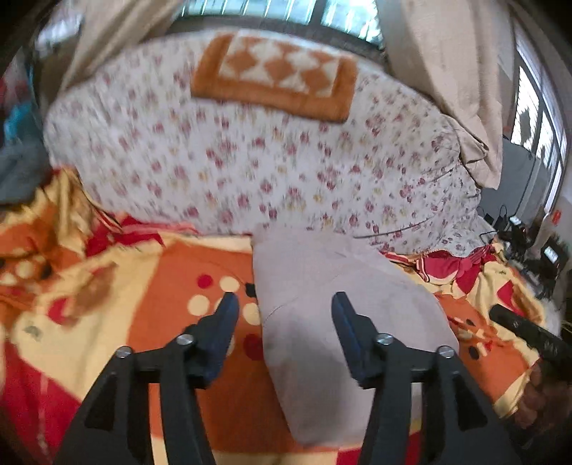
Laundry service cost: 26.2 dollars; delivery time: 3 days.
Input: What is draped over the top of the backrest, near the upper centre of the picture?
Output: It is a brown cloth with a pattern of pale diamonds.
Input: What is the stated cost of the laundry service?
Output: 26.2 dollars
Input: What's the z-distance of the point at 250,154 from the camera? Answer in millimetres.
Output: 461 millimetres.
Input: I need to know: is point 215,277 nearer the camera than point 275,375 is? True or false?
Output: False.
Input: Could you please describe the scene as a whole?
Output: A seat covered in boldly patterned orange, red and cream fabric stands in front of windows with beige curtains. Its backrest is covered in pale floral fabric, and a plain, pale cloth lies on the seat. Black gripper parts extend into the view from the bottom edge, and another dark mechanical device is visible at the right.
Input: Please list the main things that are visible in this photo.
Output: The photo shows a patterned seat, a backrest covered in floral fabric, a pale piece of cloth, a brown cloth with diamonds, curtains, windows and black gripper parts.
